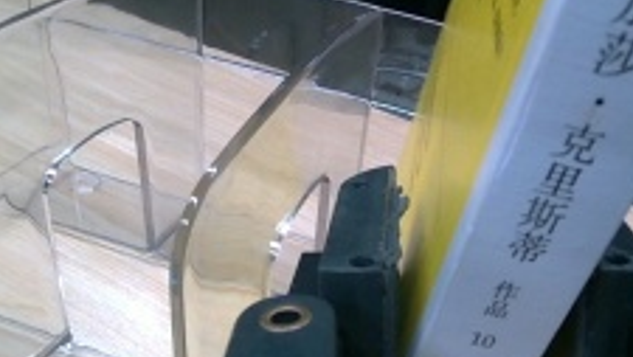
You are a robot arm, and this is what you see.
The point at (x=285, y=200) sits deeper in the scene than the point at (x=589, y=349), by 11.4 cm.
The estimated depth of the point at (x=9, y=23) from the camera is 18.0 cm.
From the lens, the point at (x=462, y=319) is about 7.1 cm away.
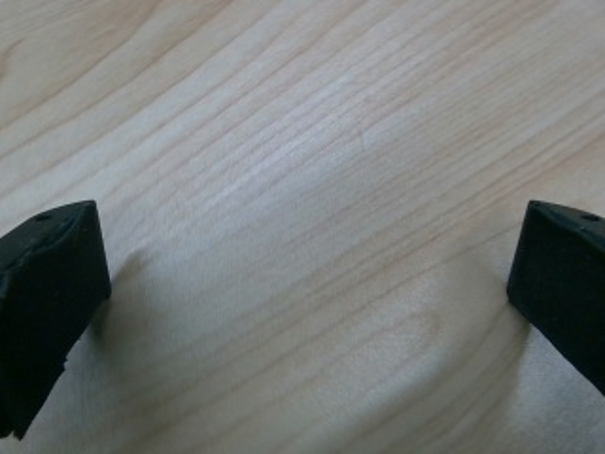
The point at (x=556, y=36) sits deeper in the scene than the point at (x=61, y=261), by 6.1 cm.
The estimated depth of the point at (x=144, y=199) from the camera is 10.1 cm.
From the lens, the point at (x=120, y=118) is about 10.8 cm away.
